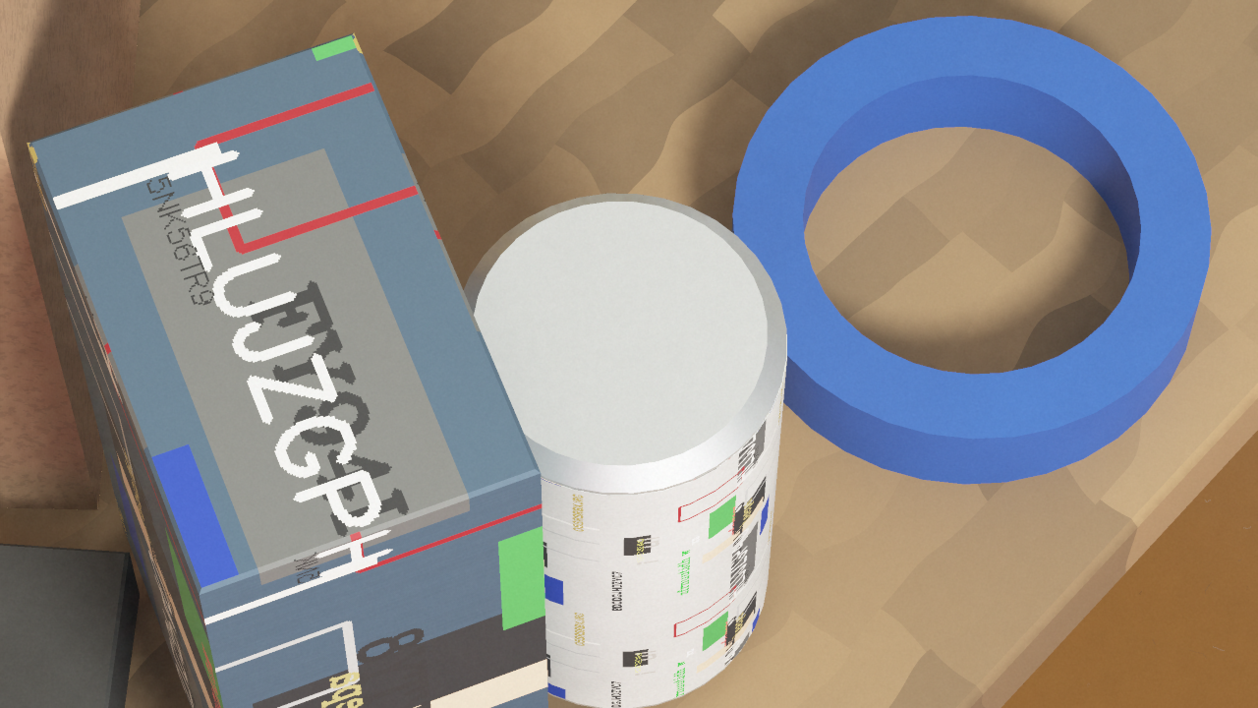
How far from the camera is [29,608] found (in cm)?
91.7

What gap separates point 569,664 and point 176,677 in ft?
0.297

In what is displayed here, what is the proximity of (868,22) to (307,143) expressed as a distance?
9.80 inches

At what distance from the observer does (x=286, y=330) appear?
778mm

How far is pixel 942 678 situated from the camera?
93.8 centimetres

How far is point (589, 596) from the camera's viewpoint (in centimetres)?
87.5

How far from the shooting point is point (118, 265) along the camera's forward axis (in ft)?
2.570

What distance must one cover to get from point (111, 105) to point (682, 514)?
196mm

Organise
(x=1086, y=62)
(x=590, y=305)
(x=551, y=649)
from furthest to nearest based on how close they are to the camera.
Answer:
(x=1086, y=62)
(x=551, y=649)
(x=590, y=305)

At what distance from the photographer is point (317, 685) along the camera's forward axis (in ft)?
2.665

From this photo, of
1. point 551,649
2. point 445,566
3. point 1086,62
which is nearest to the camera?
point 445,566

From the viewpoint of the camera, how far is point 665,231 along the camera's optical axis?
0.848 meters

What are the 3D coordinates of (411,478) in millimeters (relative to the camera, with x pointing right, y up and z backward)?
(-39, -22, -765)

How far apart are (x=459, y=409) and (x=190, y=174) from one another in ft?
0.229

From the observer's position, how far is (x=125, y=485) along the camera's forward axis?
87.7 centimetres

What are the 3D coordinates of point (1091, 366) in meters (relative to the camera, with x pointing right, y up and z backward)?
(0.102, -0.003, -0.945)

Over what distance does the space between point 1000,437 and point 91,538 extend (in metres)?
0.203

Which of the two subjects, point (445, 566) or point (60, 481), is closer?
point (445, 566)

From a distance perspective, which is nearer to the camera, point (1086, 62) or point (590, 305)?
point (590, 305)

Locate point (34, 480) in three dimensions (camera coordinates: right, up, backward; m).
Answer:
(-0.131, -0.028, -0.941)

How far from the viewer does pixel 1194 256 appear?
3.140 ft

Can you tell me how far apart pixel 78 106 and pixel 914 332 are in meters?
0.200

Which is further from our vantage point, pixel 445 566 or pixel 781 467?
pixel 781 467
